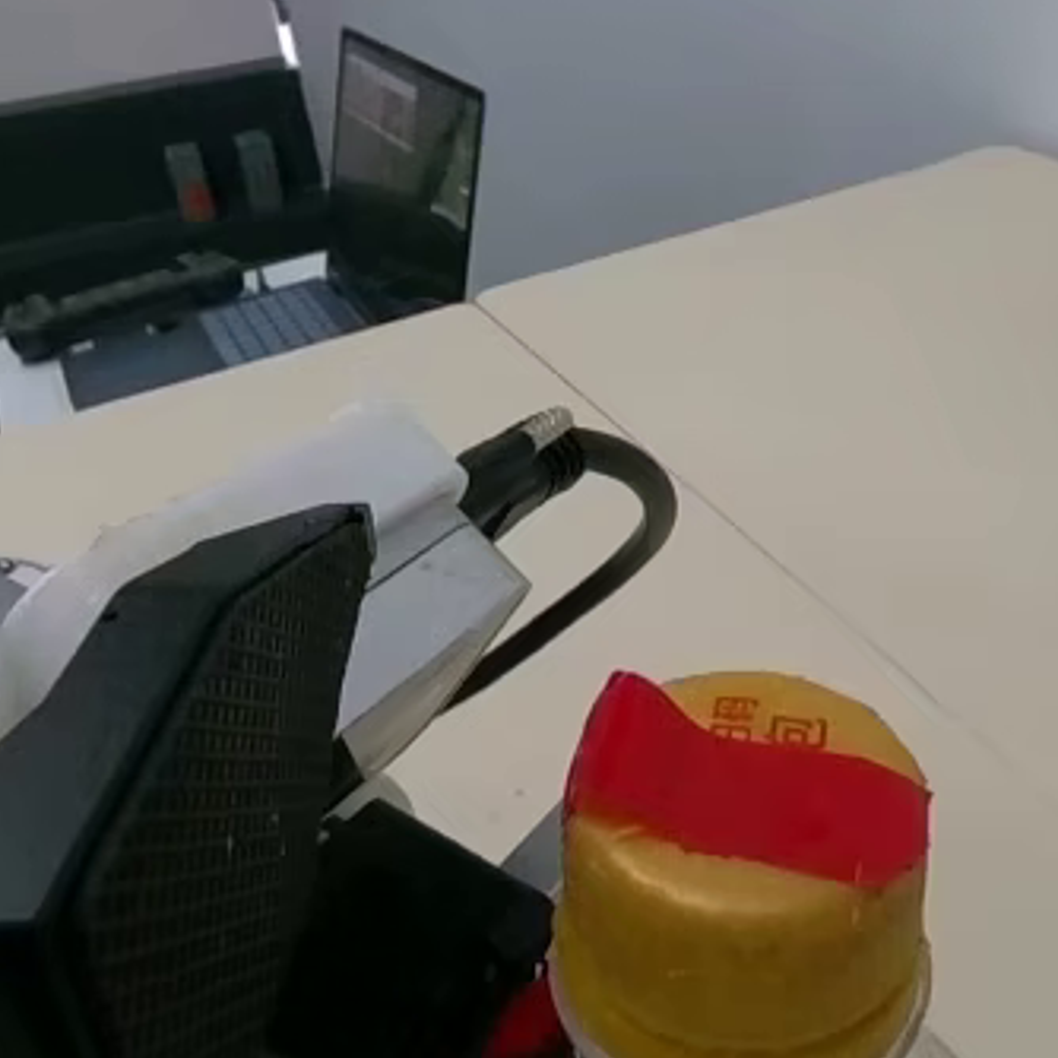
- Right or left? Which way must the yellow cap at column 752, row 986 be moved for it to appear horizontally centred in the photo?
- Left
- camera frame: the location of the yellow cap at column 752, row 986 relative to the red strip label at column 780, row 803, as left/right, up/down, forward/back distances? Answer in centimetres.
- Left 0.2 cm, down 1.1 cm and back 0.6 cm
